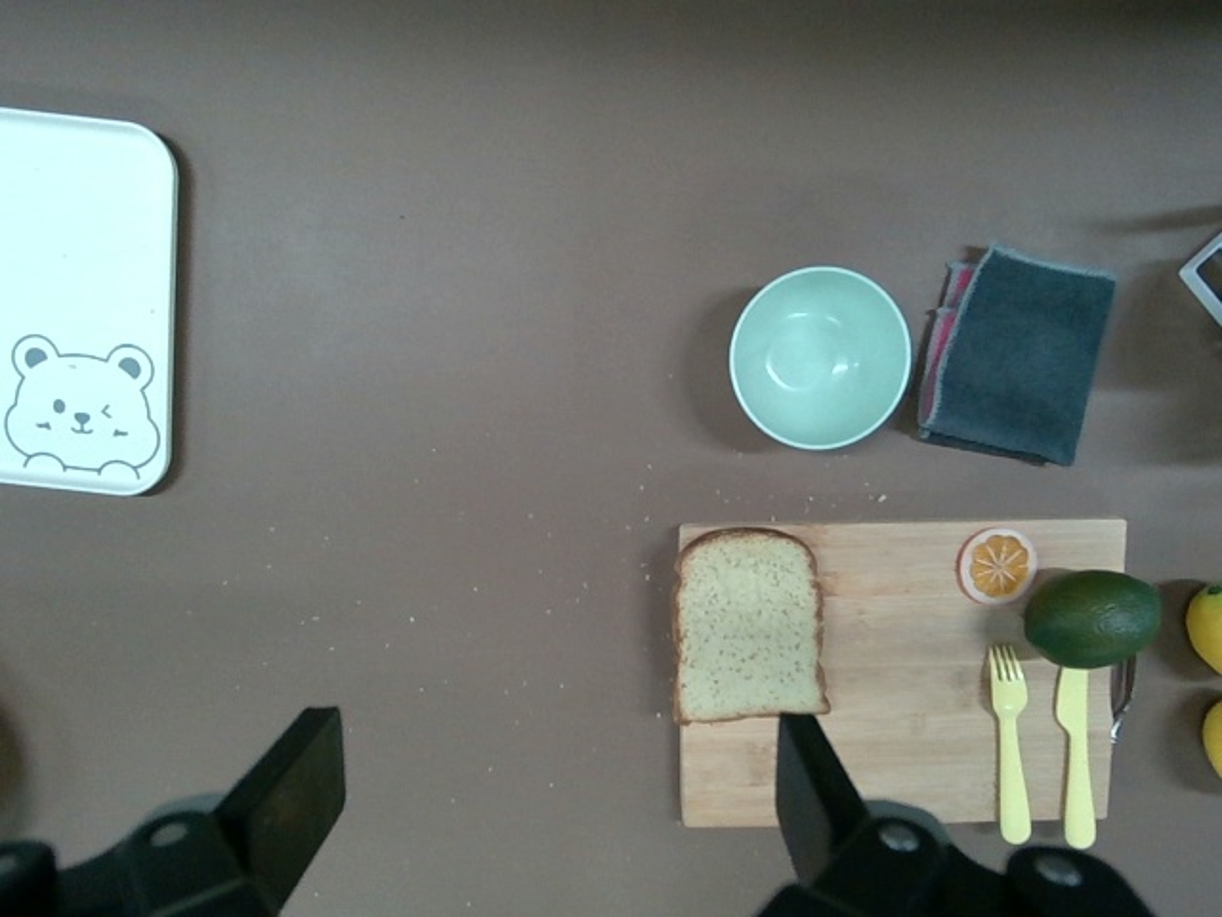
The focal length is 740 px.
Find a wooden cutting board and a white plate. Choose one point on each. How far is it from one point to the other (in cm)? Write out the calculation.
Wooden cutting board: at (909, 725), depth ≈ 55.7 cm
White plate: at (86, 182), depth ≈ 52.9 cm
Offset in the image plane ≈ 72.7 cm
Depth offset = 55.7 - 52.9 = 2.8 cm
Straight-line distance = sqrt(offset in the image plane^2 + depth offset^2) = sqrt(72.7^2 + 2.8^2) = 72.8 cm
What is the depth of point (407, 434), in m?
0.55
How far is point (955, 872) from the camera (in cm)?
10.1
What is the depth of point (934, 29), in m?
0.51
